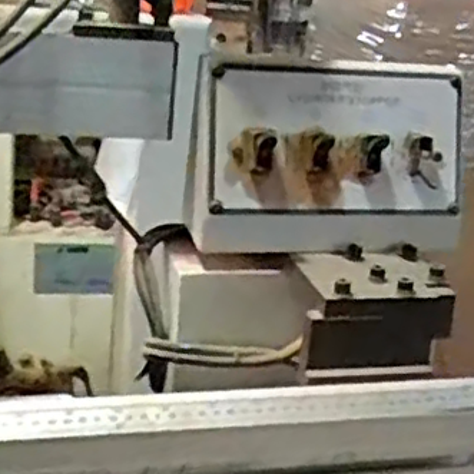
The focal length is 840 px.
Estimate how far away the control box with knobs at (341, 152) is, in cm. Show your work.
Opposite edges: (190, 152), (462, 152)
Physical size ≈ 23.0 cm
Size in the image = 462 − 190 = 272 px
Distance from the camera = focal length × physical size ÷ size in the image = 840 × 23.0 ÷ 272 = 71.0 cm
